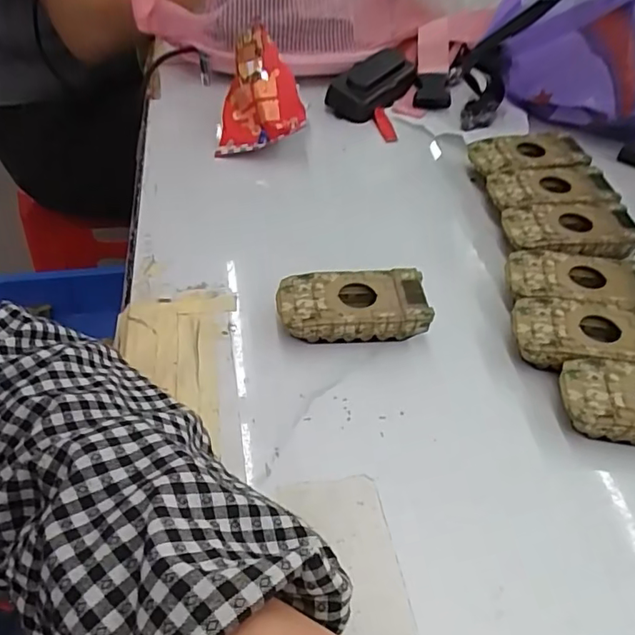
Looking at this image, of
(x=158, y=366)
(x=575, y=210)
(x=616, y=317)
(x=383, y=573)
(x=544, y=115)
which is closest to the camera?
(x=383, y=573)

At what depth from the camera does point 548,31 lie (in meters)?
0.536

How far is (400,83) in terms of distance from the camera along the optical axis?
1.990 ft

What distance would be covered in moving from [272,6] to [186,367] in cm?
42.3

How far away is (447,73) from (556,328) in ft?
1.182

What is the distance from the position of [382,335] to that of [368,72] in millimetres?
358

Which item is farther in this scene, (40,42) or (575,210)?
(40,42)

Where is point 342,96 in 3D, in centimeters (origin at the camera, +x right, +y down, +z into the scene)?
(2.1, -20.7, 58.0)

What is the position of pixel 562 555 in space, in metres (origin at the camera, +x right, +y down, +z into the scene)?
(0.125, 0.123, 0.262)

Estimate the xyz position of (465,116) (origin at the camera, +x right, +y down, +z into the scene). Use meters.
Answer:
(0.139, -0.184, 0.576)

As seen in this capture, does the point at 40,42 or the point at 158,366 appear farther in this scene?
the point at 40,42

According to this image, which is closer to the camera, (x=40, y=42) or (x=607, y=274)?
(x=607, y=274)

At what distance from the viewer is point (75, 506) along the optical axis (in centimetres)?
17.2

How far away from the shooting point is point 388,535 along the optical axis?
264 millimetres

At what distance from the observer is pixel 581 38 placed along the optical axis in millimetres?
542

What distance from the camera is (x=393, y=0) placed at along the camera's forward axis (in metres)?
0.621

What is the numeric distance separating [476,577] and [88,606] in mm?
190

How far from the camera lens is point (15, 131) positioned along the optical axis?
90.4 cm

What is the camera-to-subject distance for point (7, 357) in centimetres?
25.9

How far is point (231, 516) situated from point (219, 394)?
0.484ft

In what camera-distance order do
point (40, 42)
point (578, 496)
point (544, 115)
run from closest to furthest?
point (578, 496) < point (544, 115) < point (40, 42)

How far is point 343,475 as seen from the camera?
11.41 inches

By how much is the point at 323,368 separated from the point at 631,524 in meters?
0.192
